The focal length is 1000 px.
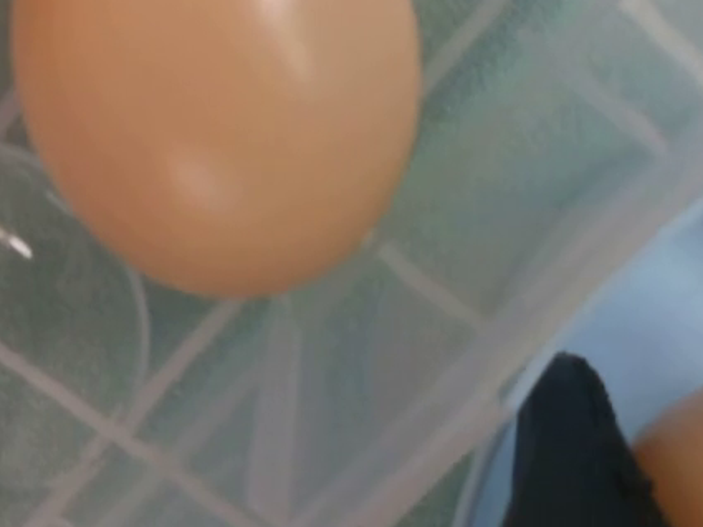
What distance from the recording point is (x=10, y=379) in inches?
6.45

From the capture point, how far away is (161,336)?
0.529 ft

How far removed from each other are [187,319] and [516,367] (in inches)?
2.22

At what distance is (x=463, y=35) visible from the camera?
5.87 inches

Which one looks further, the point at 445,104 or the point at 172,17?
the point at 445,104

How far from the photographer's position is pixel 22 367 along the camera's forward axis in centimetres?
16.3

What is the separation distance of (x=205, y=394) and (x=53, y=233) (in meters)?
0.034

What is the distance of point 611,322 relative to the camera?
0.133 metres

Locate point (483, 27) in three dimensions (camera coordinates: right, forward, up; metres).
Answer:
(0.020, 0.149, 0.035)

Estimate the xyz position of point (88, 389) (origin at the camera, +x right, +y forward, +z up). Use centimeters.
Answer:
(-4.2, 16.4, -2.0)

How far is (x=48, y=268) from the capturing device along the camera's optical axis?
0.157m

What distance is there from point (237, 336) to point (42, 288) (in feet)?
0.101

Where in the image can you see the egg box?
[609,147]

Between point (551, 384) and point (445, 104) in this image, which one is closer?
point (551, 384)

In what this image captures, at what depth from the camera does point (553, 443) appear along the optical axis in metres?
0.092

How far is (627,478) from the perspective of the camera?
8.5 cm
